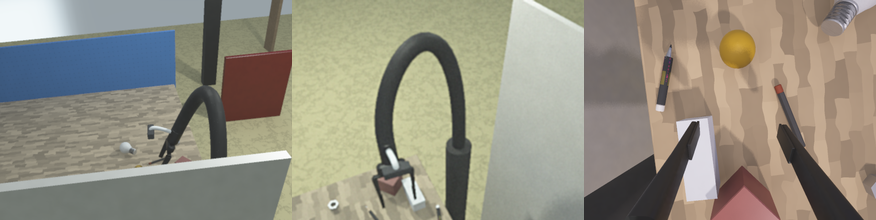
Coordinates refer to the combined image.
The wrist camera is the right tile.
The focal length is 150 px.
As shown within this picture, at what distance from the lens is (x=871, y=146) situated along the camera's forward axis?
0.202 meters

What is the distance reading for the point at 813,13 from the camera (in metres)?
0.197

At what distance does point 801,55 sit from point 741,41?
0.090m

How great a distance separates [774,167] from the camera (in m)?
0.207

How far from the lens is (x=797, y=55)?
0.656ft

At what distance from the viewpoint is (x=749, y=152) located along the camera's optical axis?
208 millimetres

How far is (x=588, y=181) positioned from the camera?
1.422 feet

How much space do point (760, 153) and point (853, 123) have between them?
5.00 inches

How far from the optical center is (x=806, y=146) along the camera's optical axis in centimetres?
20.5

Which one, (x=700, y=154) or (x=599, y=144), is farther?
(x=599, y=144)

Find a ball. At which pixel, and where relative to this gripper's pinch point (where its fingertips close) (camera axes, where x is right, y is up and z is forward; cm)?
[737,49], offset (-0.1, 8.3, 0.4)

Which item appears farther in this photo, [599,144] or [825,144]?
[599,144]

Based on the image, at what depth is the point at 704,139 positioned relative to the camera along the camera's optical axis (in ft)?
0.569

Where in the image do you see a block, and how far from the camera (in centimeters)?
(702, 161), 17.5 centimeters

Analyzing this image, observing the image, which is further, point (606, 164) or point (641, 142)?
point (641, 142)

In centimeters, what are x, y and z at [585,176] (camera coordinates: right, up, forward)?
(-40.4, -18.5, 43.0)

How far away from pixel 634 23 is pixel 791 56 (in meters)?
0.830

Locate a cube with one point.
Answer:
(744, 200)

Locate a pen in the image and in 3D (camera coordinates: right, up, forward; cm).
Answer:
[665,80], at (-8.4, 3.7, 19.7)

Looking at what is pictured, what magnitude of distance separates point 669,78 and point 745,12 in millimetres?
131

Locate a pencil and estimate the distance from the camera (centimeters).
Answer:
(788,113), 19.5 centimeters

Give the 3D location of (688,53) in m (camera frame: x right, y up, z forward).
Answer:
(-0.055, 0.075, 0.205)
